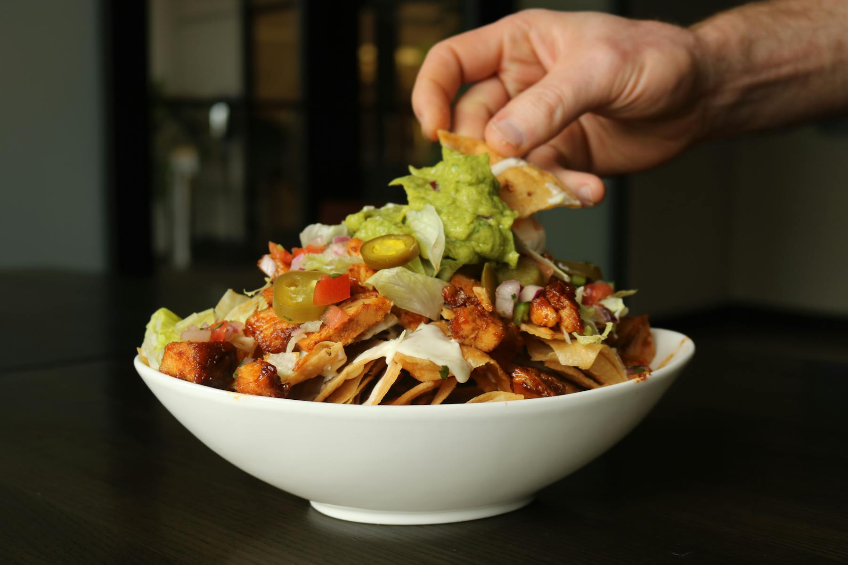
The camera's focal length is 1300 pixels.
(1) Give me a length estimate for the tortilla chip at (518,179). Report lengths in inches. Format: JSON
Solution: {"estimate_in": 3.2}
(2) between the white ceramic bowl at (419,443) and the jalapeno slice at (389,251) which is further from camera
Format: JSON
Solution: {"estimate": "jalapeno slice"}
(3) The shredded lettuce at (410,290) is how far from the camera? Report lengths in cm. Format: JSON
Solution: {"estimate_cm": 56.6}
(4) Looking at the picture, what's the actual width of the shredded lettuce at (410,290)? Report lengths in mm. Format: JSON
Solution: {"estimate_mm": 16}
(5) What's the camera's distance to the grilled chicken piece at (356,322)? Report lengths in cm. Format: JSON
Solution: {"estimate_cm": 55.7}
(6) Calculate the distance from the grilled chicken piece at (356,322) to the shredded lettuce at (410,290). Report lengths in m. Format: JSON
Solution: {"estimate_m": 0.028}
